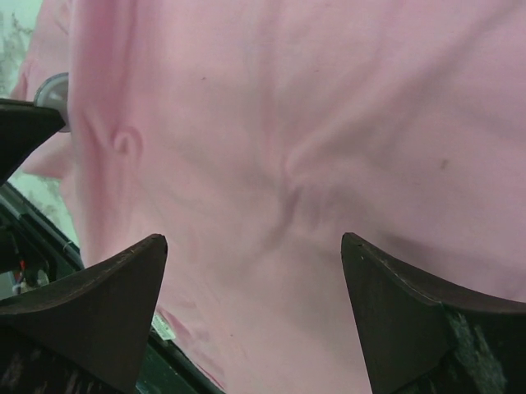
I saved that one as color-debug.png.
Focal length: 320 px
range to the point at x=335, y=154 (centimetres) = 17
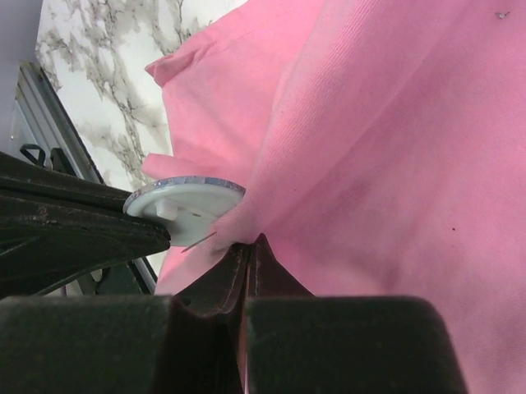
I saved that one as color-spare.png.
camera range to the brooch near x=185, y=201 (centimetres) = 10
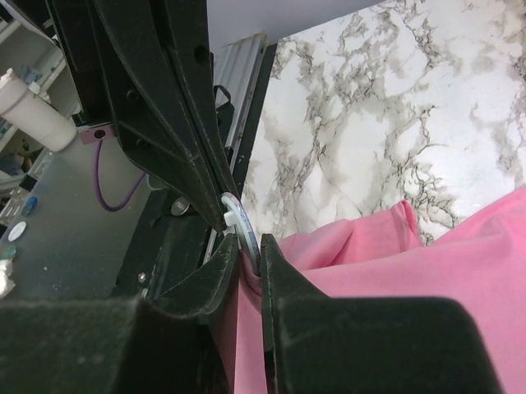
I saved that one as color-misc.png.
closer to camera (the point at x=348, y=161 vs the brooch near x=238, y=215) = brooch near x=238, y=215
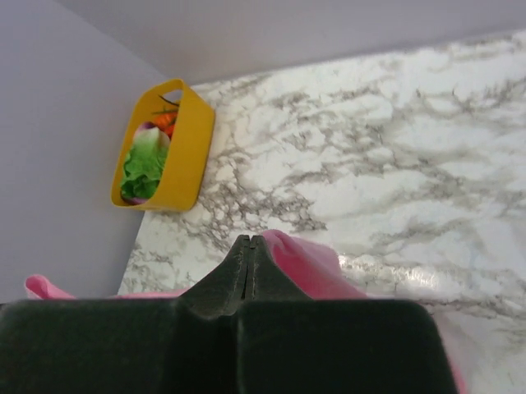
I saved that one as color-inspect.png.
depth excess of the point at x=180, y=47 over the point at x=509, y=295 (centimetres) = 38
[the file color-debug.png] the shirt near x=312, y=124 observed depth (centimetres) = 18
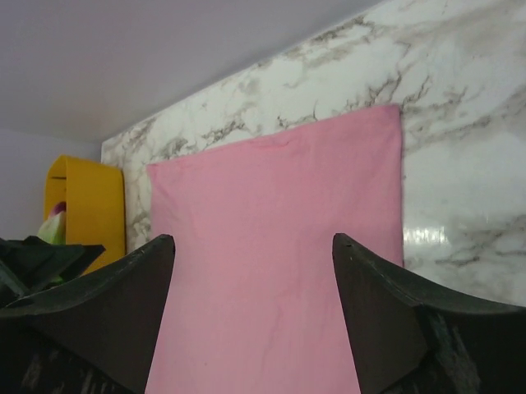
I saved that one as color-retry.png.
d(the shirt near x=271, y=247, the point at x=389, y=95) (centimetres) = 21
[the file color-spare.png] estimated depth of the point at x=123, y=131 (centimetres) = 33
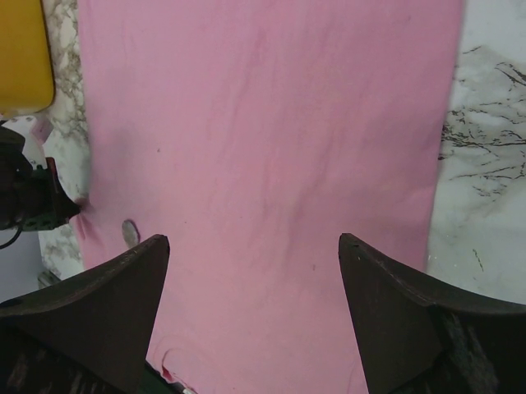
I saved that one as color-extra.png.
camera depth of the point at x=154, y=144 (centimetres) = 37
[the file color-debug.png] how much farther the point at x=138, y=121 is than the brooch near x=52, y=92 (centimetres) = 5
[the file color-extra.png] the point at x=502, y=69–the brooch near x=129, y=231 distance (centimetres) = 42
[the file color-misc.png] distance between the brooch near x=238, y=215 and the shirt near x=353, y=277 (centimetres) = 16
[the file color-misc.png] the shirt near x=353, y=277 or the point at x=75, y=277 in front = shirt near x=353, y=277
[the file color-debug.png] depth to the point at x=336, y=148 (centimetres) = 17
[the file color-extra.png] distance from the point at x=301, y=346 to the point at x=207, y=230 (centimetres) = 14
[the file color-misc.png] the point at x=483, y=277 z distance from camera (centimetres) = 23
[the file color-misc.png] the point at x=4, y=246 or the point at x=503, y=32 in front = point at x=503, y=32
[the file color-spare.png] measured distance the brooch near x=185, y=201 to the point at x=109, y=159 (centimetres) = 30
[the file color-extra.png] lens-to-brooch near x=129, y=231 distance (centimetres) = 43
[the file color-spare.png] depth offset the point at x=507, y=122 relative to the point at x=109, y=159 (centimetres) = -23
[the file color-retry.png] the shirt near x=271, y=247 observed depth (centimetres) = 38
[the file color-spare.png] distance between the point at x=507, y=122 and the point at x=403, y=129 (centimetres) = 4
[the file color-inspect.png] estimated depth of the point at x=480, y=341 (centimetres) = 37
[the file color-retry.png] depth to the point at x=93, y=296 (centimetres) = 8
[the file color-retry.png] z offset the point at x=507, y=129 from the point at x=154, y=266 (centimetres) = 10
